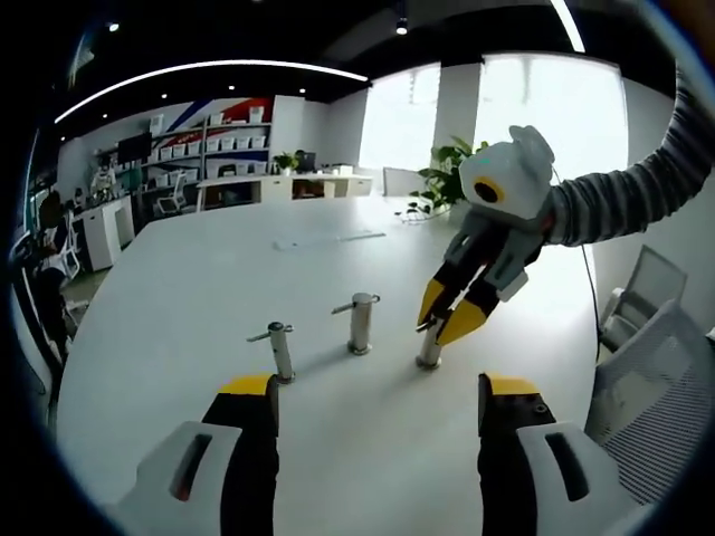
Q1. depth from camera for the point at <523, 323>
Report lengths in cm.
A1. 31.0 centimetres.

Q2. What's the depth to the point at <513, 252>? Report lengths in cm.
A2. 17.8 centimetres.

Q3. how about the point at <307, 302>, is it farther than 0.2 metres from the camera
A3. Yes.

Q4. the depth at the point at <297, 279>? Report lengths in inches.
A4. 14.4 inches.

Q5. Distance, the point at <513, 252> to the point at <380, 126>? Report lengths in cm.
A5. 428.0 centimetres.

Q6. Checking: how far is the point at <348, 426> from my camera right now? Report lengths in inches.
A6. 6.3 inches.

